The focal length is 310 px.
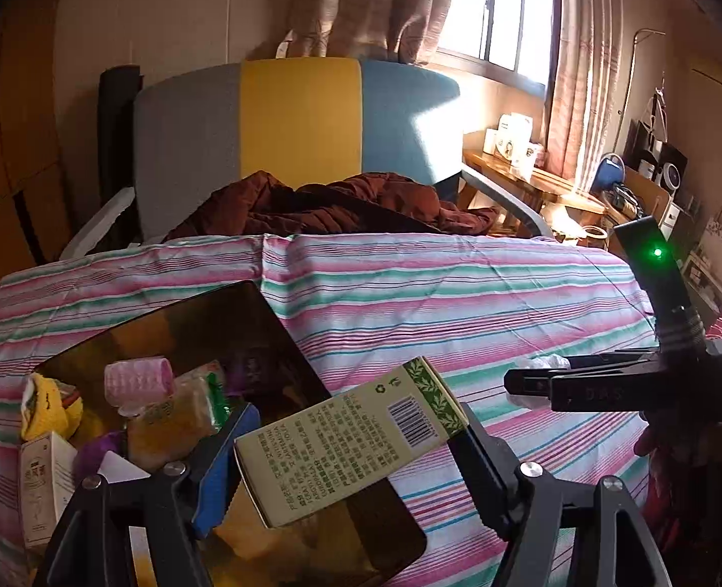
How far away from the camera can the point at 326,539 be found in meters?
0.163

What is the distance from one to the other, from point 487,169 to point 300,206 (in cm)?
90.9

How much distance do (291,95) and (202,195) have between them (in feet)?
1.382

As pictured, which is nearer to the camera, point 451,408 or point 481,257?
point 451,408

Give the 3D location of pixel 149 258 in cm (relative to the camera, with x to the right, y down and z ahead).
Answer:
(-33.6, -6.4, 41.3)

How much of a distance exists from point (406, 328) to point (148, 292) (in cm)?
33.8

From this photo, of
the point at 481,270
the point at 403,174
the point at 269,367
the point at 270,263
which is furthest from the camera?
the point at 403,174

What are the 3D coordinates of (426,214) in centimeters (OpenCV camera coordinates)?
(14.0, -17.0, 64.0)

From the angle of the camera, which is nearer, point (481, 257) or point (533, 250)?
point (481, 257)

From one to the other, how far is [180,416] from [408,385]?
180 mm

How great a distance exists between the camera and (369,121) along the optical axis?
0.894 m

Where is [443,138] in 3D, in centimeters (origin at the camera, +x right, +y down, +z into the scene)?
(29.5, -55.9, 98.9)

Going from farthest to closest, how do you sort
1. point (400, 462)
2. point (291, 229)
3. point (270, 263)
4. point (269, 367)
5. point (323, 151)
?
point (323, 151)
point (291, 229)
point (270, 263)
point (269, 367)
point (400, 462)

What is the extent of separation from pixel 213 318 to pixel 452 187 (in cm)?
101.2

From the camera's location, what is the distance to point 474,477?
76mm

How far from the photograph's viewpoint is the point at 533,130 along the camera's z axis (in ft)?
4.259

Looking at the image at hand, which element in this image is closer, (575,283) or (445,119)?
(575,283)

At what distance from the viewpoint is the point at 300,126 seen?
2.791 feet

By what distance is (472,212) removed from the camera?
74.9 centimetres

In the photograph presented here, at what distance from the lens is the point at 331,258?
1.433 feet

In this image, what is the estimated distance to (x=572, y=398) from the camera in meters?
0.143

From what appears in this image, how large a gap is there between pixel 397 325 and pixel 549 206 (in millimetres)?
1106

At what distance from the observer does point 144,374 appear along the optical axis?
216mm
